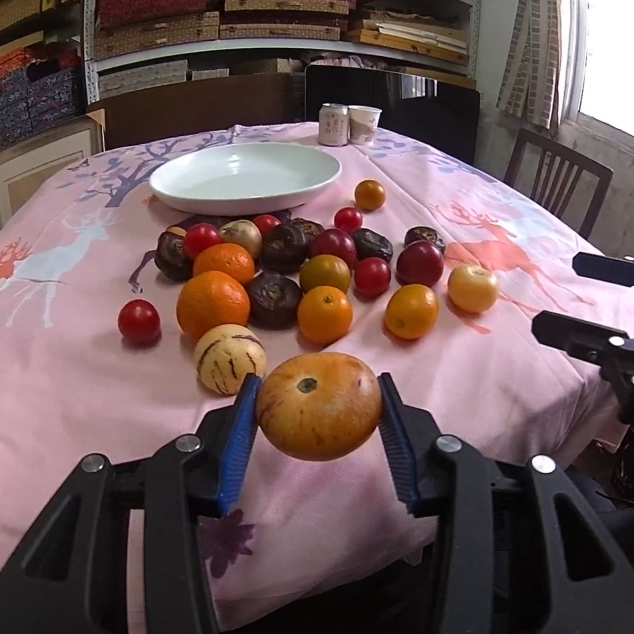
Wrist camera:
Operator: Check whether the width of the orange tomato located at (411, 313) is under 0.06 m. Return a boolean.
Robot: true
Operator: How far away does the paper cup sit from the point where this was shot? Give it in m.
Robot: Approximately 0.605 m.
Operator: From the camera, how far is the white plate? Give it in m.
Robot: 0.445 m from the camera.
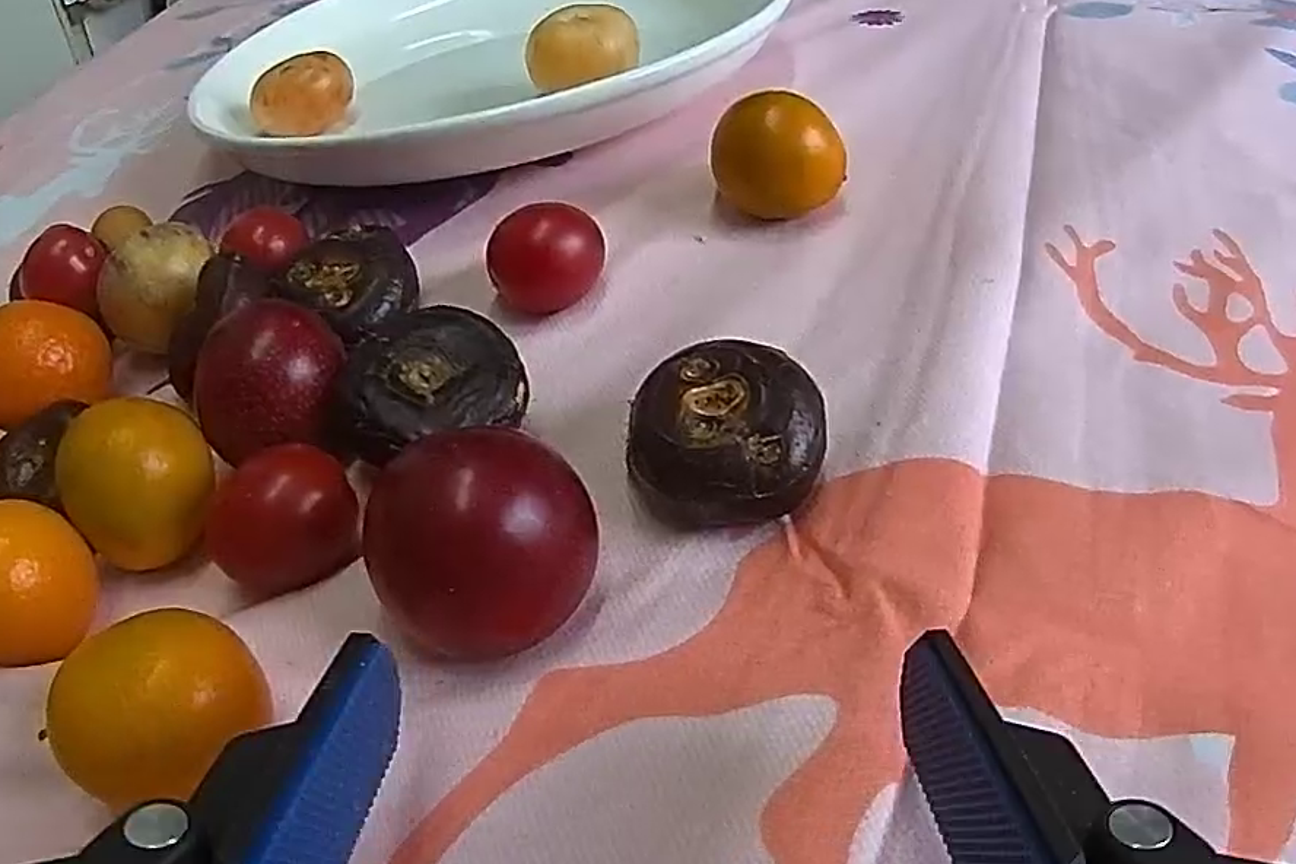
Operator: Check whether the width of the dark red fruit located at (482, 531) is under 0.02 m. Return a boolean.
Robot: false
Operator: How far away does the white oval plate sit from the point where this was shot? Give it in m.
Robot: Approximately 0.408 m.
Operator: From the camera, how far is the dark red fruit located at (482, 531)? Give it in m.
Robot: 0.139 m from the camera.
